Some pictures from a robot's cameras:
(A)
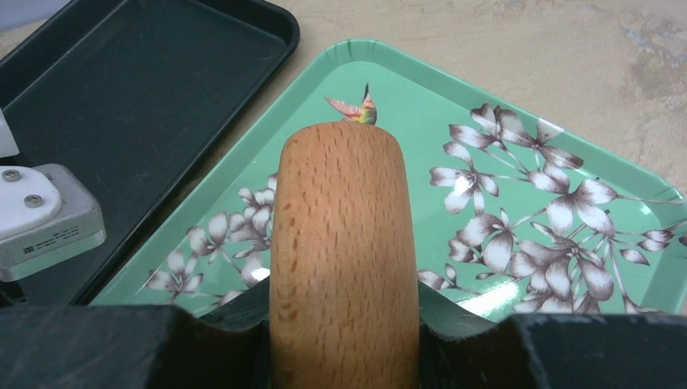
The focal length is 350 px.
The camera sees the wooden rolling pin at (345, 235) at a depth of 7.4 cm.
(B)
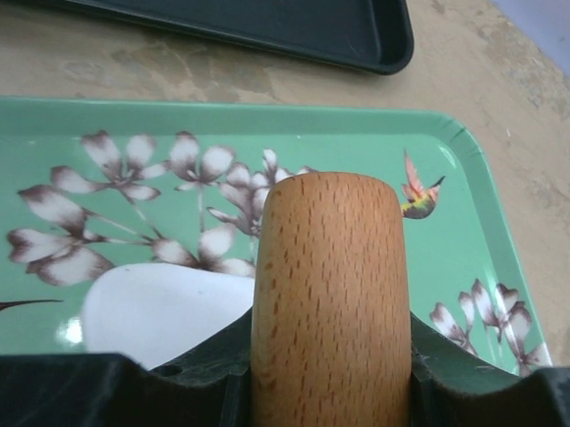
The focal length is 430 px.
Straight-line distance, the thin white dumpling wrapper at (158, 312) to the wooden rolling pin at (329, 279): 14.2 cm.
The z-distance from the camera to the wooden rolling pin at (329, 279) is 8.7 cm.
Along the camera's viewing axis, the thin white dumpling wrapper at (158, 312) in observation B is 20.6 cm out.
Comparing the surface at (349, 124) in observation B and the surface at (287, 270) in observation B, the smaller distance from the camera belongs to the surface at (287, 270) in observation B.
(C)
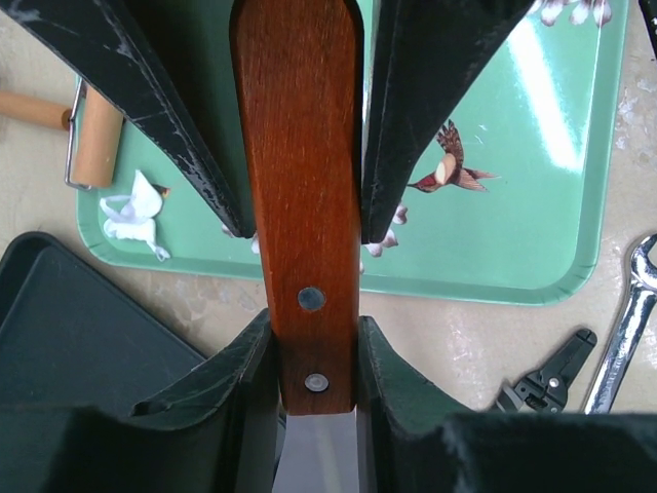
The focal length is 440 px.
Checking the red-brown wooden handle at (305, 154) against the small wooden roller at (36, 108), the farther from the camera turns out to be the small wooden roller.
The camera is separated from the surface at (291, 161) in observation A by 8.7 cm.
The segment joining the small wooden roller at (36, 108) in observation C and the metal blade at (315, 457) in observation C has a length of 40.5 cm.
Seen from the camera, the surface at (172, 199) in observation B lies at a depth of 23.1 cm.
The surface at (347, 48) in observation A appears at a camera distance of 31.3 cm.
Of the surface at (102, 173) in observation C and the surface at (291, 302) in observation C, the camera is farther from the surface at (102, 173) in observation C.
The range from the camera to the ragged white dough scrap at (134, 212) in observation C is 40.7 cm.
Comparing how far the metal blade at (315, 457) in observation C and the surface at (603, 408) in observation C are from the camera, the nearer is the surface at (603, 408) in observation C.
